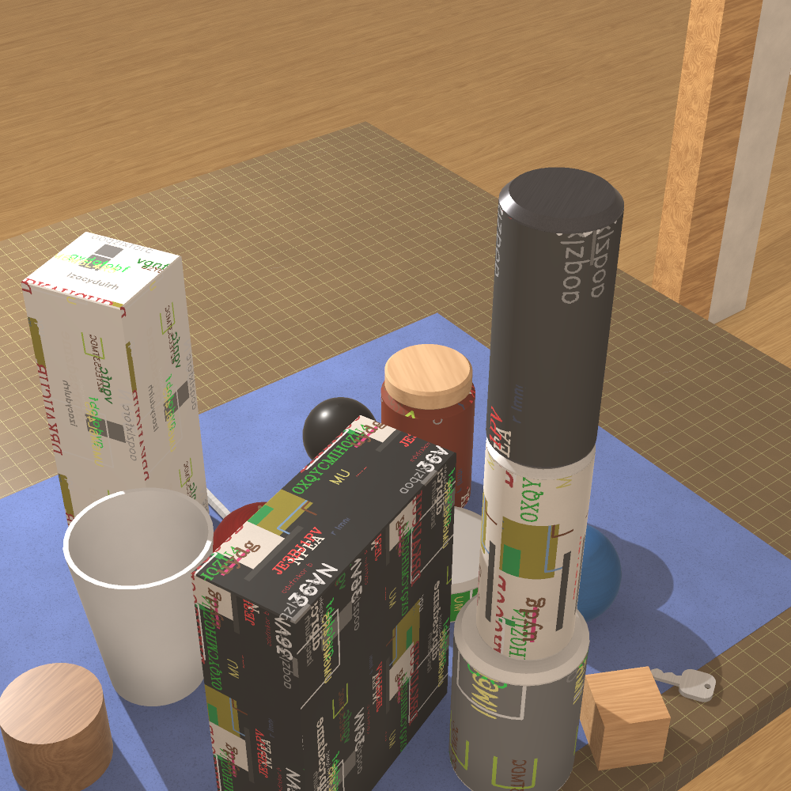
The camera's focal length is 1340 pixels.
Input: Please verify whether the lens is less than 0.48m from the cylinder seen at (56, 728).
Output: no
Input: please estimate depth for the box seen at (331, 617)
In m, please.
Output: That's 0.647m.
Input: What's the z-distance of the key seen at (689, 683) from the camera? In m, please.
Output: Maybe 0.835m.
